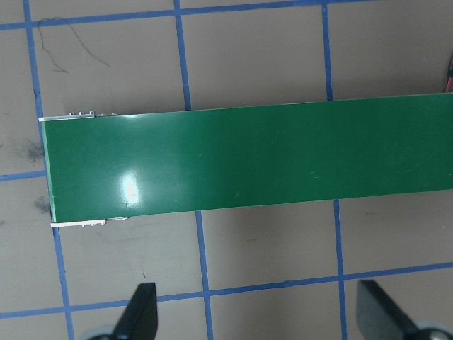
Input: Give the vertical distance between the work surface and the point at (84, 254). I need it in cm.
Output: 0.0 centimeters
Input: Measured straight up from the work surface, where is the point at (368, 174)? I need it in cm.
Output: 6.8 centimeters
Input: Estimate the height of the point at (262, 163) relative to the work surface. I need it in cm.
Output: 6.9 centimeters
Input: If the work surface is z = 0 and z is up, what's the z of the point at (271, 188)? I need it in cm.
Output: 6.9 centimeters
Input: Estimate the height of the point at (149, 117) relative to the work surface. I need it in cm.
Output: 6.9 centimeters
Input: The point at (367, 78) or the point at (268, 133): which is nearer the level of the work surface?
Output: The point at (367, 78)
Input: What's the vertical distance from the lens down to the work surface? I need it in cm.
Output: 55.8 centimeters
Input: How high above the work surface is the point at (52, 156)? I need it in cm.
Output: 6.9 centimeters
